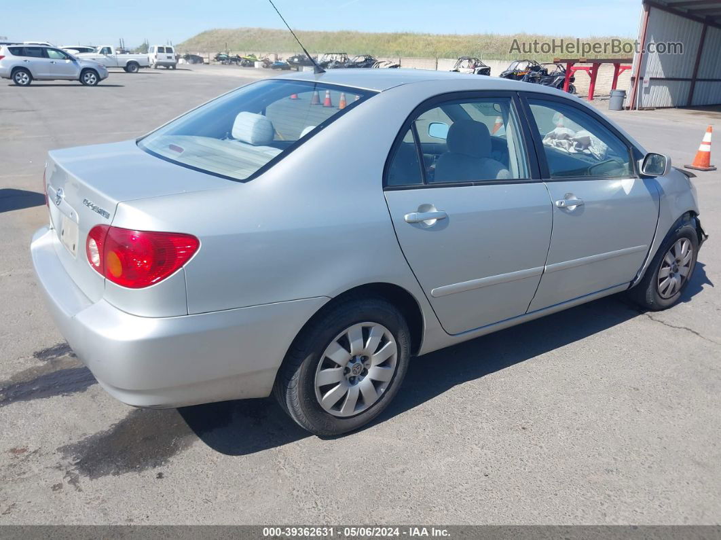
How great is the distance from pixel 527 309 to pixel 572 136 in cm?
124

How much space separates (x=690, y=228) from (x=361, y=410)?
10.2ft

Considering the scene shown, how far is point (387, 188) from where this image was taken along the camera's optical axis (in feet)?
9.37

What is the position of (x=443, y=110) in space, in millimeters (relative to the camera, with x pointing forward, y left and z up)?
(3293, -454, 872)

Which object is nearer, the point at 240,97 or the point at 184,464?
the point at 184,464

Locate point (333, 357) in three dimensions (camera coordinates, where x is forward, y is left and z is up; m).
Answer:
(2.80, 0.13, -0.41)

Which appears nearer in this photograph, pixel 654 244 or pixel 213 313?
pixel 213 313

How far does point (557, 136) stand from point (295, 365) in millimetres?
2366

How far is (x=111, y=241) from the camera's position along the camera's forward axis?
2.35 metres

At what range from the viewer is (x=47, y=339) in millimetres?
3883

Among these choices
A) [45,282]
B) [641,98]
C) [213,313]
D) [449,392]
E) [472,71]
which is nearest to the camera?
[213,313]

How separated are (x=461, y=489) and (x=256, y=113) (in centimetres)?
219

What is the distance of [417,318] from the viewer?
313 centimetres

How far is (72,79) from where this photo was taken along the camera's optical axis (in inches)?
1119

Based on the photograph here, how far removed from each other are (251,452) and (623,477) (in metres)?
1.74

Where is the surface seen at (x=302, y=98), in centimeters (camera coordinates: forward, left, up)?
(326, 31, 92)

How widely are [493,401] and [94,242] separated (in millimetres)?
2212

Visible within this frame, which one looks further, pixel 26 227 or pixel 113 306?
pixel 26 227

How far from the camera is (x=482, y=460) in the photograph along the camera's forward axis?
9.44 ft

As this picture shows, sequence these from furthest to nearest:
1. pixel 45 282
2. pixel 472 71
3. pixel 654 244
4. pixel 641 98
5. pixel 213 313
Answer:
pixel 472 71, pixel 641 98, pixel 654 244, pixel 45 282, pixel 213 313

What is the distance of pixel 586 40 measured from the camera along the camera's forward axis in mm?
60781

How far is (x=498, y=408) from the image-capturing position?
331 cm

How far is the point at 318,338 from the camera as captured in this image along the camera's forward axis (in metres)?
2.69
